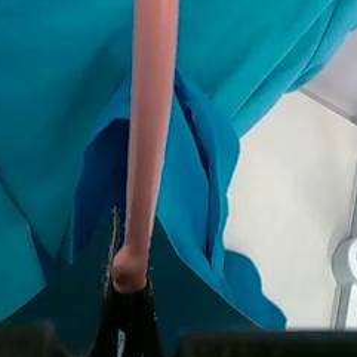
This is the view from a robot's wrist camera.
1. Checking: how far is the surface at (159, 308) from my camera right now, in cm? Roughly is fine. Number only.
9
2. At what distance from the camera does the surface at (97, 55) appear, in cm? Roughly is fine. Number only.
35
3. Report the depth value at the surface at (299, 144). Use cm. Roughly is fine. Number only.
65
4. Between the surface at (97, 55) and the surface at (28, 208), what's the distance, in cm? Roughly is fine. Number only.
15
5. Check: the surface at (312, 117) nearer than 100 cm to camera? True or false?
true
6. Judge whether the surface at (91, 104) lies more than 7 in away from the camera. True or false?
true
